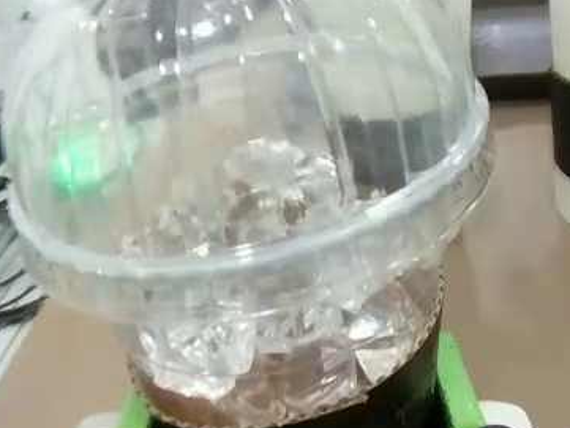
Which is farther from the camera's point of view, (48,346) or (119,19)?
(48,346)

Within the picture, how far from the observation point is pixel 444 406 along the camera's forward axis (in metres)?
0.108

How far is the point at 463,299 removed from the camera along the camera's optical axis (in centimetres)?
28.0

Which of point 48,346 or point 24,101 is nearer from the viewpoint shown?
point 24,101

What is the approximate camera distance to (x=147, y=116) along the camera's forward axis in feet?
0.258

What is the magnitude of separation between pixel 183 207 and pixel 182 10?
0.029 m

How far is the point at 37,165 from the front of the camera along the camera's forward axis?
0.270 ft

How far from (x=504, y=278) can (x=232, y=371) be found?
232 mm

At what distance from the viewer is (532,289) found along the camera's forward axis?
273mm

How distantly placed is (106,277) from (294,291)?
0.085 ft

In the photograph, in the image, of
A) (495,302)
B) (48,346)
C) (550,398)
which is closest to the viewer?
(550,398)

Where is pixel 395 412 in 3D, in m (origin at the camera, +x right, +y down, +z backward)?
(0.019, 0.036, -0.097)

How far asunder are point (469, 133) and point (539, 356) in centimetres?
19.4

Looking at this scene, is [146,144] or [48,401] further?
[48,401]

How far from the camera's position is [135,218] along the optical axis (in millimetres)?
79

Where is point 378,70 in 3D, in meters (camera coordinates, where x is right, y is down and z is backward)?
(0.013, -0.021, -0.081)

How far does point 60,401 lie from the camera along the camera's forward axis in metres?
0.277

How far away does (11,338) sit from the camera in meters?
0.542

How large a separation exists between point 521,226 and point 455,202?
0.256m

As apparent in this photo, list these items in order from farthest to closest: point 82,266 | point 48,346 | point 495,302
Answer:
point 48,346 → point 495,302 → point 82,266

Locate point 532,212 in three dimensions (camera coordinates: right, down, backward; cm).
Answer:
(14.8, 0.0, -32.1)

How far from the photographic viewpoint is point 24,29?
0.619 metres
